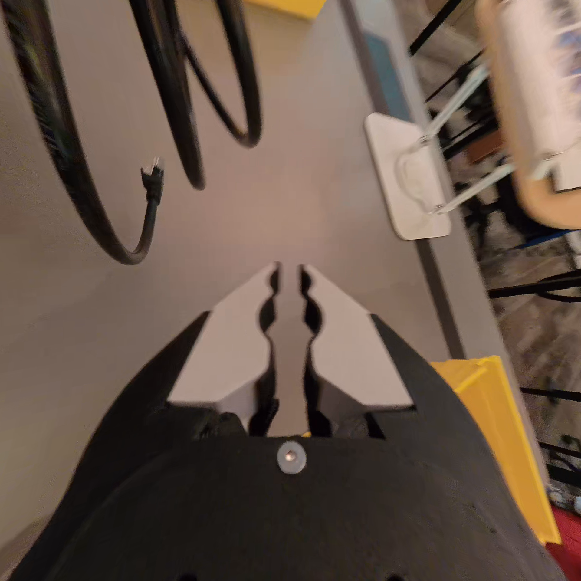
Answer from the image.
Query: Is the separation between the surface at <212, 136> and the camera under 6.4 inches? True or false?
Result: false
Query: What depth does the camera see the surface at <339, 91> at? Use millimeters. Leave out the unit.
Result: 395
